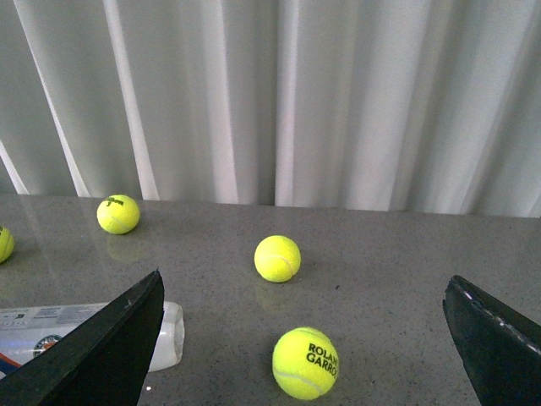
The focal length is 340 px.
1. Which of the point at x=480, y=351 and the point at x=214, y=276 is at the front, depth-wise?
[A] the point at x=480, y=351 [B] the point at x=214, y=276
A
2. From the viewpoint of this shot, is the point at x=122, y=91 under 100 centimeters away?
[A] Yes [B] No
A
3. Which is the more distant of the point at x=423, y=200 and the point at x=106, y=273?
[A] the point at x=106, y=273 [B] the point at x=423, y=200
B
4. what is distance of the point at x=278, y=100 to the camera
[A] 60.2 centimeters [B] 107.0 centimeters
A
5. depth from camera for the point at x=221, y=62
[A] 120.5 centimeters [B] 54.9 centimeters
B
